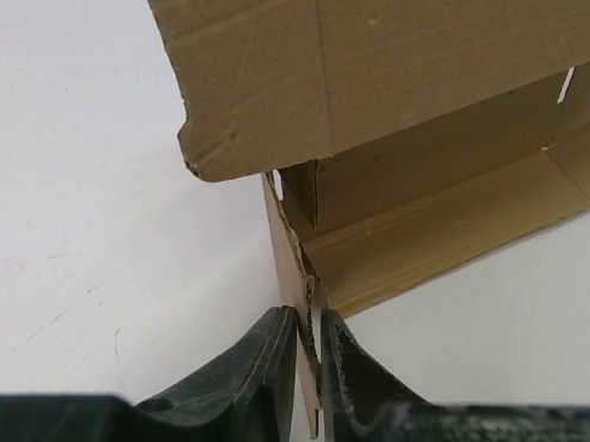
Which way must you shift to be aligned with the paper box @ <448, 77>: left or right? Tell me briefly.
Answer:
Measured against the claw, the paper box @ <448, 77> lies right.
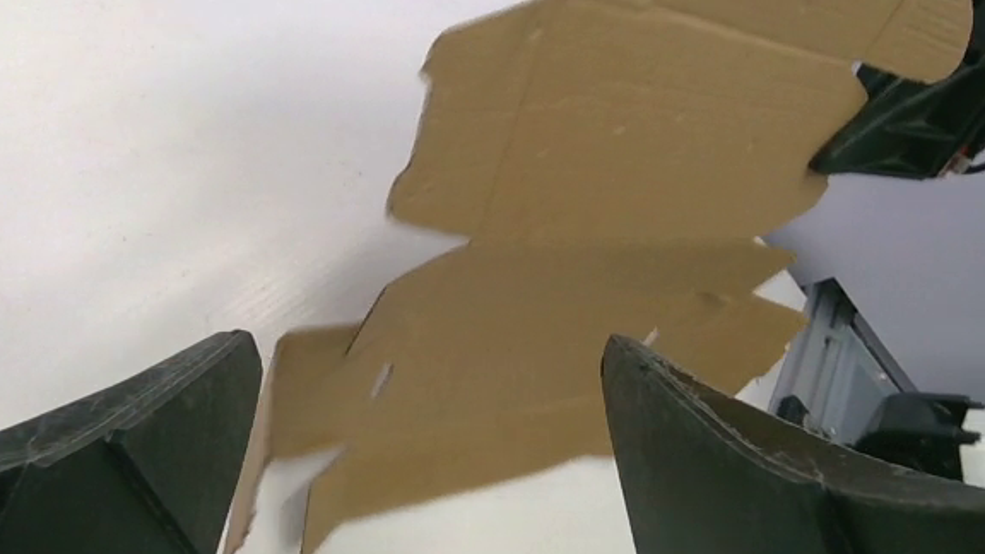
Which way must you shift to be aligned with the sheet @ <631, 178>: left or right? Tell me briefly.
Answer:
Measured against the claw, the sheet @ <631, 178> lies right.
